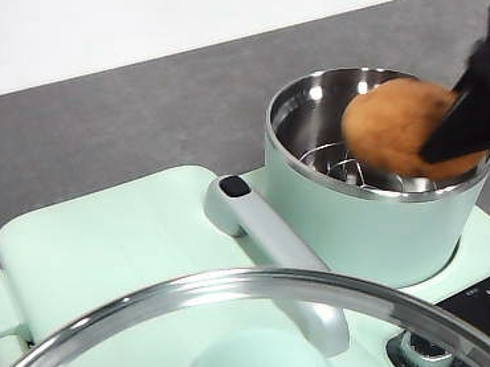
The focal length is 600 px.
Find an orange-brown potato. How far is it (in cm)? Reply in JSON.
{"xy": [388, 122], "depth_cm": 39.0}
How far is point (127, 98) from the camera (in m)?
0.686
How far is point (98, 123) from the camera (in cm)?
64.6
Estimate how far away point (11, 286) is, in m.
0.375
